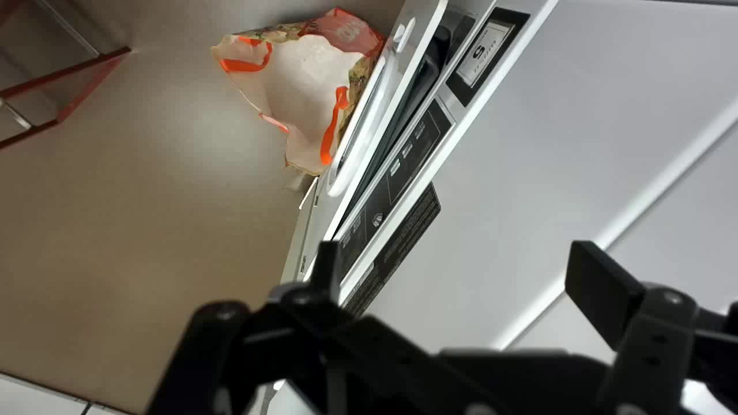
1. What depth would a depth sensor at the camera report for pixel (220, 352), in cm? Leave out the unit.
9.4
2. Is pixel (693, 243) at less than 37 cm from the camera? Yes or no?
Yes.
3. Give a pixel on a control panel, and its distance along the optical axis in cm.
(397, 173), 61.7 cm
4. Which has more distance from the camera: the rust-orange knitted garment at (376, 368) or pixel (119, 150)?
No rust-orange knitted garment visible.
